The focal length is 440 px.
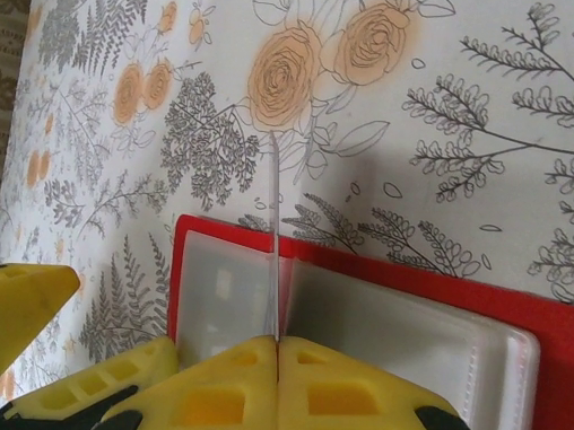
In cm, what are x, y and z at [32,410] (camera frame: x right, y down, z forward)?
(-8.0, 6.1, 13.8)

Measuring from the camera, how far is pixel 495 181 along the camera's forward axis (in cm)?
10.7

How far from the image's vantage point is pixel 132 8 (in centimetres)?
28.4

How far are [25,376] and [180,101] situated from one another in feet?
0.959

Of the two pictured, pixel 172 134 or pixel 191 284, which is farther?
pixel 172 134

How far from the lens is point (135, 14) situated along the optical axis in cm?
27.9

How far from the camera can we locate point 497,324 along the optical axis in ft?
0.326

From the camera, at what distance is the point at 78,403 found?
0.468 feet

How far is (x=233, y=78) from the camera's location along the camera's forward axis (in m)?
0.190

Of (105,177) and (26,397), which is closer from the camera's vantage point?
(26,397)

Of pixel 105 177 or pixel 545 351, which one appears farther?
pixel 105 177

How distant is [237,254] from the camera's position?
165 millimetres

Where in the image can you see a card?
[276,203]

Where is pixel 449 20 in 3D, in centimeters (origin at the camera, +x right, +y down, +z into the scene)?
(4.4, -5.3, 11.9)

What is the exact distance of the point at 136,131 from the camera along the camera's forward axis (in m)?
0.258

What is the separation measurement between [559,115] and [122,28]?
28.3 centimetres

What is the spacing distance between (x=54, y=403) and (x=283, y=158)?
0.367ft
